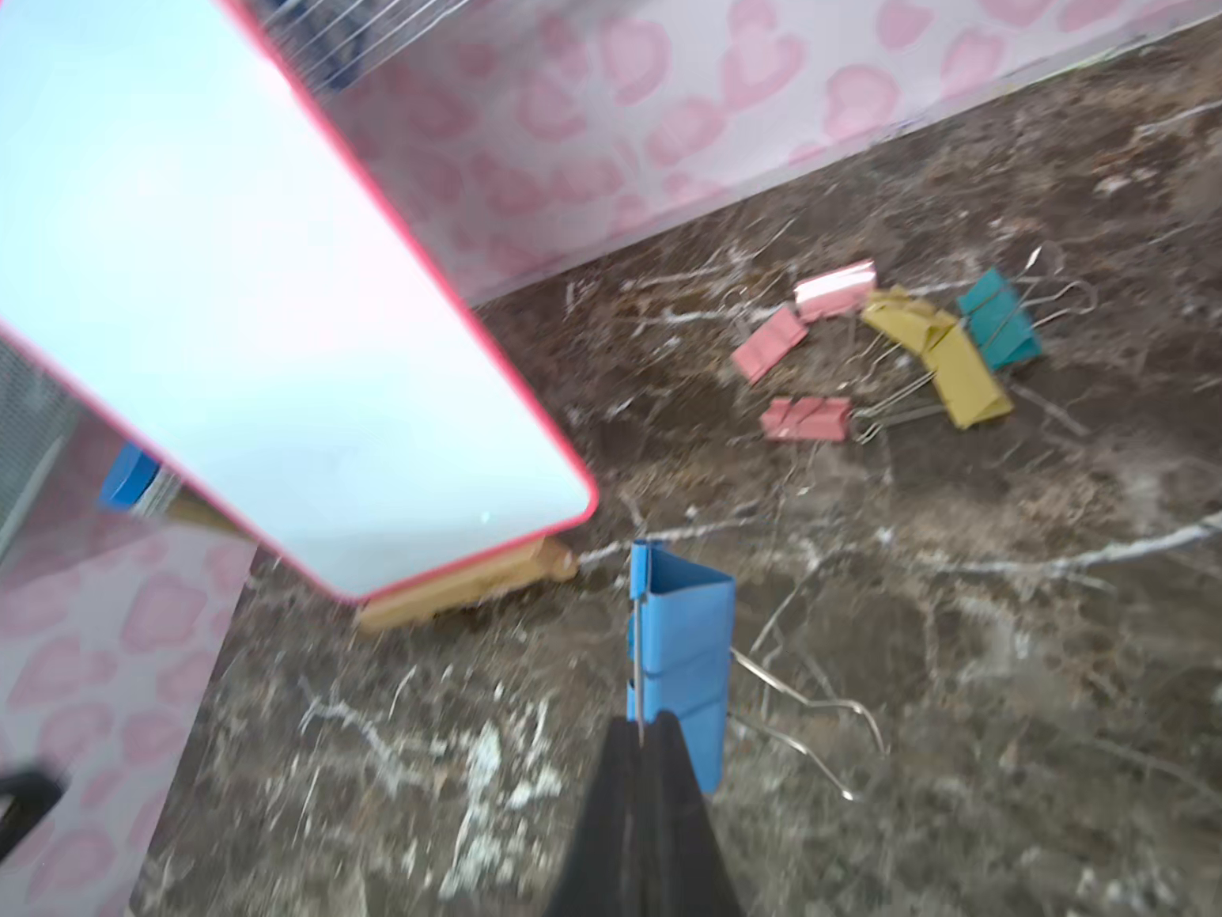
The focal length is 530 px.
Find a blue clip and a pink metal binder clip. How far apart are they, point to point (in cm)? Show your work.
Blue clip: pixel (1003, 331), depth ≈ 29.9 cm
Pink metal binder clip: pixel (834, 295), depth ≈ 36.7 cm
Offset in the image plane ≈ 7.8 cm
Depth offset = 36.7 - 29.9 = 6.8 cm
Distance = √(offset in the image plane² + depth offset²) = √(7.8² + 6.8²) = 10.3 cm
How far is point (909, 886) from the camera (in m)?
0.244
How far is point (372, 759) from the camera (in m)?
0.452
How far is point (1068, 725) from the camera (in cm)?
23.6
